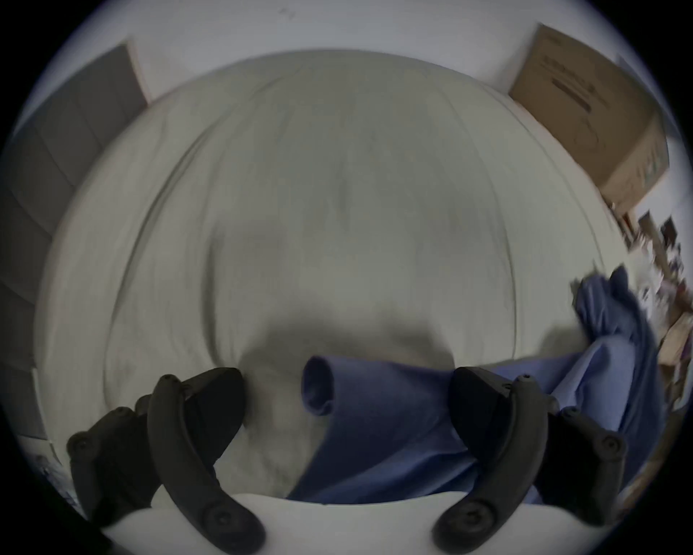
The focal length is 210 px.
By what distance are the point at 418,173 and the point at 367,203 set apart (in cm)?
4.3

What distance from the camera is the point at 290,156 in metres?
0.110

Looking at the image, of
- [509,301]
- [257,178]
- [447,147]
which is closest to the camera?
[509,301]

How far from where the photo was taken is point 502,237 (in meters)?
0.095

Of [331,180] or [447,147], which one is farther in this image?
[447,147]

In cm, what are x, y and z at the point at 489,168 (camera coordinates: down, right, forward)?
(-8.5, 11.1, 11.9)

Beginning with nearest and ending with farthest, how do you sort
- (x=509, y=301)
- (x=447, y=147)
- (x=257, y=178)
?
(x=509, y=301)
(x=257, y=178)
(x=447, y=147)

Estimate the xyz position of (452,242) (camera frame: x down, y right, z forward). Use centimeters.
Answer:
(-1.8, 5.2, 9.2)

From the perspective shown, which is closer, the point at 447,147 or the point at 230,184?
the point at 230,184

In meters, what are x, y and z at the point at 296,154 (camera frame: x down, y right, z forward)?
(-0.077, -0.031, 0.111)

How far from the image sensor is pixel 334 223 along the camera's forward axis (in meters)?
0.095

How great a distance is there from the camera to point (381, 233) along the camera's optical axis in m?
0.093

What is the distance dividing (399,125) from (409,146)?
1.28 inches

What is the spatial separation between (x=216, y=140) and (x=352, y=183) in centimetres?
12.9

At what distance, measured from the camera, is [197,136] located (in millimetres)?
129

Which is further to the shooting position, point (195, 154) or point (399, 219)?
point (195, 154)

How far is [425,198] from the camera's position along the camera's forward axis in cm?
10.1

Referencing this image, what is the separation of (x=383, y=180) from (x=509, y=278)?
0.283 feet

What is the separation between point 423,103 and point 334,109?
0.339ft

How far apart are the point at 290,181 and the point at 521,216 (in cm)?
15.1

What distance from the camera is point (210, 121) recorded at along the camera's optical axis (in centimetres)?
13.9

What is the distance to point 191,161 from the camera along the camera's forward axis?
113 millimetres

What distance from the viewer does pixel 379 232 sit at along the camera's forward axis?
9.3 centimetres
